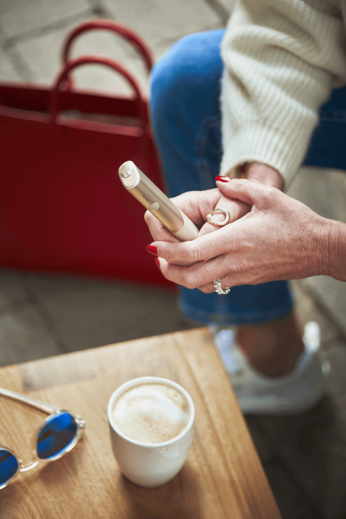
* **the ribbed sweater cuff located at (266, 148) width, estimated (inches):** 4
* **the white coffee cup located at (150, 454) span across (inches):** 3
* **depth at the gold vape pen located at (157, 202) (inches):** 23
